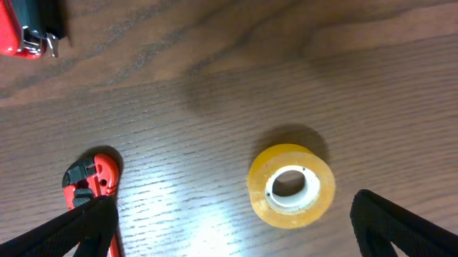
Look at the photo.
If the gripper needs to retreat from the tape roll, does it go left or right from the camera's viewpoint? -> Left
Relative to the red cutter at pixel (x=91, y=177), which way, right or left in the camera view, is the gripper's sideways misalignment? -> Right
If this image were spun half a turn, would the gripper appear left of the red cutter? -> Yes
